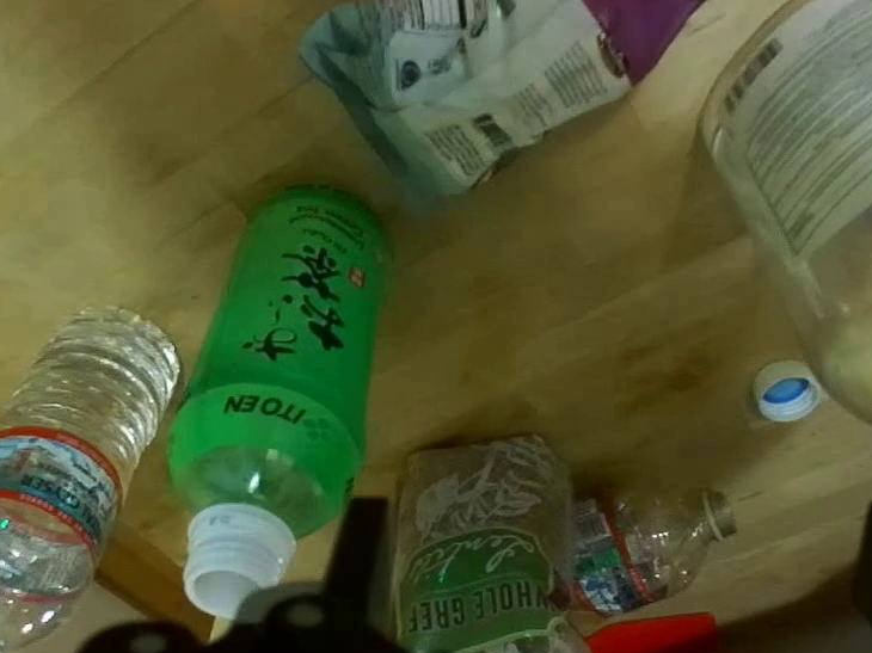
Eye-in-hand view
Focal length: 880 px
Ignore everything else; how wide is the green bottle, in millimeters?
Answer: About 61 millimetres across.
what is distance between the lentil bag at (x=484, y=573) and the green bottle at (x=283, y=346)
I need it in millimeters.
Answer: Roughly 154 millimetres in a straight line.
